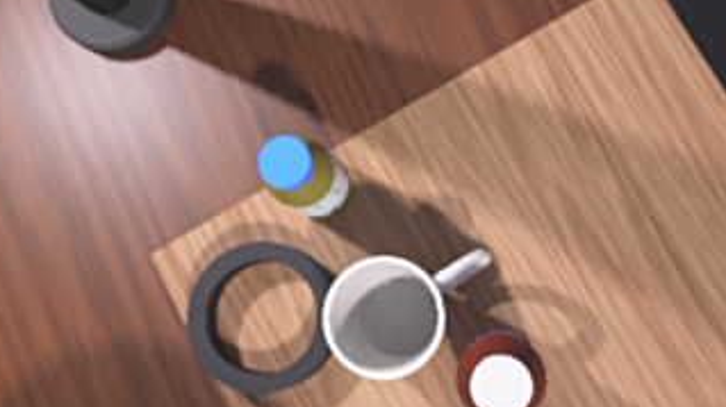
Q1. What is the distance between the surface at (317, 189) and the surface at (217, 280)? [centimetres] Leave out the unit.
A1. 11.0

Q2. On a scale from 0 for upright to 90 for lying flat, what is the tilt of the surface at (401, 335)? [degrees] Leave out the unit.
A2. 90

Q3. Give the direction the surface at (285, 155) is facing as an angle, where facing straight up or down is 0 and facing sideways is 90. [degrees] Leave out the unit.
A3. 0

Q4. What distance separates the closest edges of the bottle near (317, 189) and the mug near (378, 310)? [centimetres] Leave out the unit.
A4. 4.9

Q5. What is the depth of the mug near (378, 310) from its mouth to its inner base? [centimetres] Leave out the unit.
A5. 8.2

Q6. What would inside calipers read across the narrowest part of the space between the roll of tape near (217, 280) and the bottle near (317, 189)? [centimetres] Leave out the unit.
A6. 2.4

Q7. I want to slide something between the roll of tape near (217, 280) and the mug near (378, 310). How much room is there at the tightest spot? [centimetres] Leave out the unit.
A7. 0.8

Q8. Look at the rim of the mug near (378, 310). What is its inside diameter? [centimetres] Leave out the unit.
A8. 6.6

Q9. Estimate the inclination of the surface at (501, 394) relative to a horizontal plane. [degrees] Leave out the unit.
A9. 0

